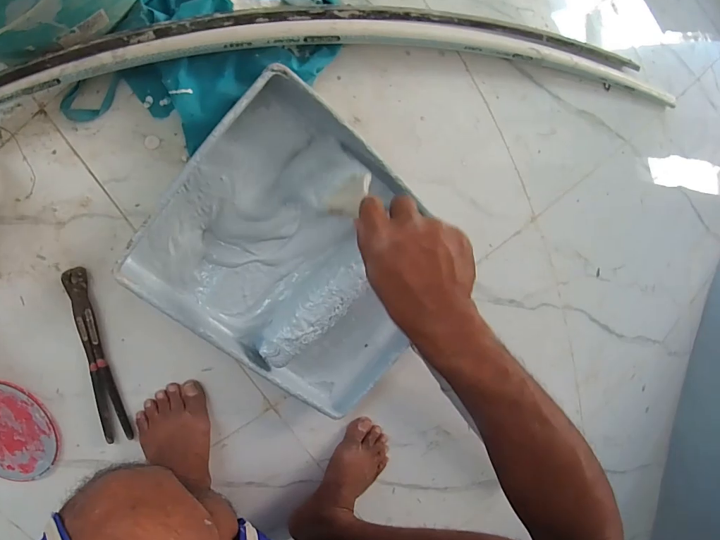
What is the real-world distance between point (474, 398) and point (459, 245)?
0.120m

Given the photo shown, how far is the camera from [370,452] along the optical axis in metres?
0.618

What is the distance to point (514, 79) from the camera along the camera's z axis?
0.611 meters

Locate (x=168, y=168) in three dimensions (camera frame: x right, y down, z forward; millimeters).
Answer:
(-214, -125, 464)

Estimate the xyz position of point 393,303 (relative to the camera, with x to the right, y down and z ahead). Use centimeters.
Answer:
(2.7, 2.6, 34.6)

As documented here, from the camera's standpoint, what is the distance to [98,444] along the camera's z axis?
488 millimetres

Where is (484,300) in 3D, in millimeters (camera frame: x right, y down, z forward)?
(193, 41, 651)

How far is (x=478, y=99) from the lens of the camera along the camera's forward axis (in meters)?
0.588

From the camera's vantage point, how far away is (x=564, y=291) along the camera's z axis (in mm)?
716

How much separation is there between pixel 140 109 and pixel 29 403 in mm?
416

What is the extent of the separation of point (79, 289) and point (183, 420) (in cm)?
21.7

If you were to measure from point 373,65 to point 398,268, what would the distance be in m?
0.323

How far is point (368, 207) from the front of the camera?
14.51 inches

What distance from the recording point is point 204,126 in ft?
1.475

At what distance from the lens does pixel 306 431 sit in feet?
1.935

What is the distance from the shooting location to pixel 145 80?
429mm

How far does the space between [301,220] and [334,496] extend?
38.7 cm

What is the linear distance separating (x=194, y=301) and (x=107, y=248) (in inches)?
5.00
